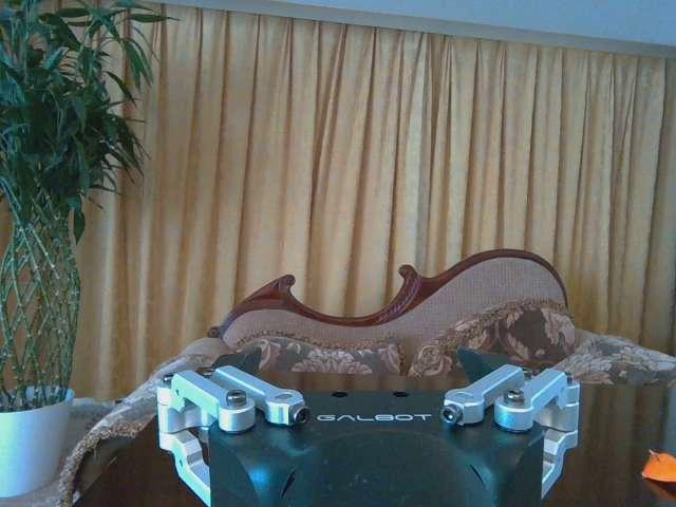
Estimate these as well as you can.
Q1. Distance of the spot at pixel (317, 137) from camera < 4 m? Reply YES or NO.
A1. YES.

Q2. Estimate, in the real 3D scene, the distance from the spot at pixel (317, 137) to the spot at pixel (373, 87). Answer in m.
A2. 0.46 m.

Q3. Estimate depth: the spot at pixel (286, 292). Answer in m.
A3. 1.92 m.

